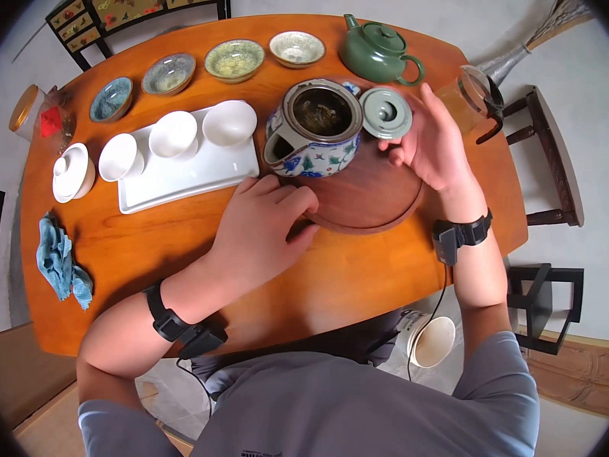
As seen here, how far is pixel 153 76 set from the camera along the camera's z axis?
0.822ft

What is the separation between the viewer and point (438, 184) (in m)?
0.264

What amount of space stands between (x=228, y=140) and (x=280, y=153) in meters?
0.090

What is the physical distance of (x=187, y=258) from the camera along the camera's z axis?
0.890ft

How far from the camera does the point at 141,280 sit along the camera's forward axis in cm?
25.4

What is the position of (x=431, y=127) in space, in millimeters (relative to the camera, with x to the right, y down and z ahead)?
(156, -125, 237)

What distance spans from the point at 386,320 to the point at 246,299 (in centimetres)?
39.0

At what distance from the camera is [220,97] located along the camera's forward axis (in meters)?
0.300

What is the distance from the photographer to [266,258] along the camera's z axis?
0.225 metres

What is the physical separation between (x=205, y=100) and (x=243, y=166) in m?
0.138

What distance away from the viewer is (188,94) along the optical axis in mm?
293

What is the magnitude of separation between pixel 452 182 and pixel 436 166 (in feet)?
0.097

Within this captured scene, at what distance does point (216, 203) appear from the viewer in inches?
11.38

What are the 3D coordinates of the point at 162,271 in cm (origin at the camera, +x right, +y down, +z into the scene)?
(-18.9, 5.6, 26.5)

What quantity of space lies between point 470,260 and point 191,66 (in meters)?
0.502

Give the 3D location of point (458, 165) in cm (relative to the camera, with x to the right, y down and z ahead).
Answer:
(18.3, -7.6, 22.6)

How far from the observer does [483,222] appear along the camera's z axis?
251 millimetres

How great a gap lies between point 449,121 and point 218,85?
33.4cm
